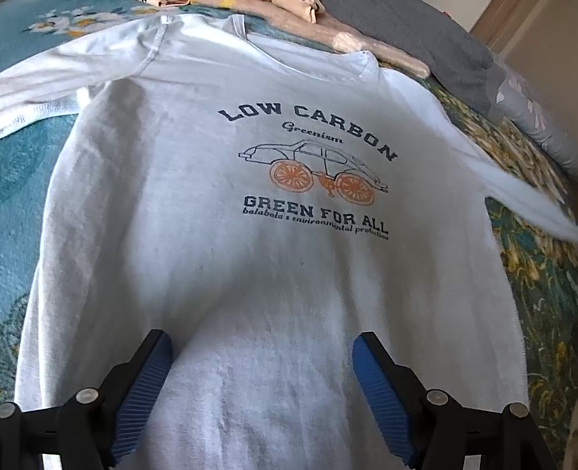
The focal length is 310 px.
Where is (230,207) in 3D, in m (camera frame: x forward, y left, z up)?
(0.152, 0.029, 0.014)

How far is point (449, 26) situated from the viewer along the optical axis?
16.21 inches

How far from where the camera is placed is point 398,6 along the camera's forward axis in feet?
1.32

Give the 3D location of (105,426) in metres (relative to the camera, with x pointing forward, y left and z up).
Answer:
(0.053, 0.043, -0.046)

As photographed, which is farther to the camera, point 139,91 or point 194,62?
point 194,62

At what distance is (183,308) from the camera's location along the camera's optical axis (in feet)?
0.39

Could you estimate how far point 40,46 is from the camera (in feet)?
0.63

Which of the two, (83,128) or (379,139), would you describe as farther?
(379,139)

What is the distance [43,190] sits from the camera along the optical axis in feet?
0.41

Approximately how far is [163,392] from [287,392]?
5.0 cm

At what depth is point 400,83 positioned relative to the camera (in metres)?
0.31

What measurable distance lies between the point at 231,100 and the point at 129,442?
0.21 meters

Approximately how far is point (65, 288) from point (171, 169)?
8.3 cm

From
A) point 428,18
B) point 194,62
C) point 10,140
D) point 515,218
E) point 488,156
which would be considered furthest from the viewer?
point 428,18

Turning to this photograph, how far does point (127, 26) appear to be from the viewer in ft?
0.69

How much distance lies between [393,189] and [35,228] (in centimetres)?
21.9

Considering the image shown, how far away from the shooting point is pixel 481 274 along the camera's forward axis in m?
0.20

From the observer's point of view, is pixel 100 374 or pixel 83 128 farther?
pixel 83 128

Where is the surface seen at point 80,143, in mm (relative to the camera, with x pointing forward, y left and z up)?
(131, 108, 51)

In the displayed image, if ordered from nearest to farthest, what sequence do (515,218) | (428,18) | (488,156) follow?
(515,218) → (488,156) → (428,18)

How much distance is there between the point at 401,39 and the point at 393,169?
12.58 inches

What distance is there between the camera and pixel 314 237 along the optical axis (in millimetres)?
158
